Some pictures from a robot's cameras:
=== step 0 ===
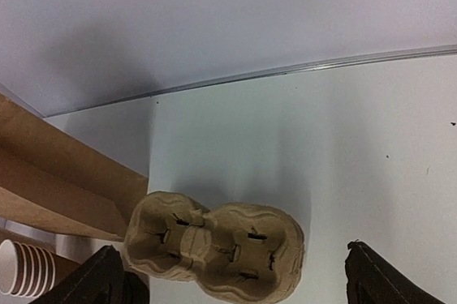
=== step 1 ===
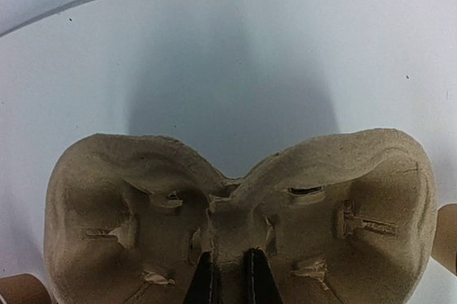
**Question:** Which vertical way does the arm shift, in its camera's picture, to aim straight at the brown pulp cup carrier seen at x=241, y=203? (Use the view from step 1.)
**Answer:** In the picture, up.

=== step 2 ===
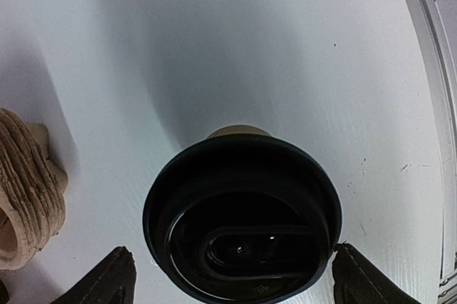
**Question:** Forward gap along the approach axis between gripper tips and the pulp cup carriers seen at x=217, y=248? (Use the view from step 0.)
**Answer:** 12.8 cm more.

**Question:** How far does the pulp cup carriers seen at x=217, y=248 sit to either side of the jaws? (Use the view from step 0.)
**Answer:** About 1.7 cm to the left, I think.

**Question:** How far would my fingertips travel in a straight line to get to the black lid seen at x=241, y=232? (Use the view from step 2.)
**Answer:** 1.3 cm from the fingertips.

